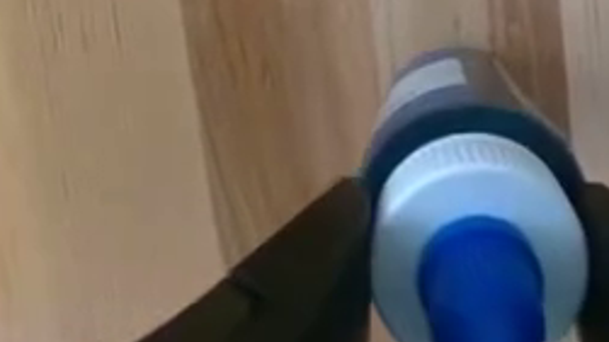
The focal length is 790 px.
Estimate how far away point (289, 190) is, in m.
0.187
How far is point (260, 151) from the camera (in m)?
0.186
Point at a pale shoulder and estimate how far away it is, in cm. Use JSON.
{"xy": [391, 214], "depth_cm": 9.0}
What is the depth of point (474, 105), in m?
0.101
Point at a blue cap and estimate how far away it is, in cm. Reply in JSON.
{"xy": [469, 238], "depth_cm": 8.6}
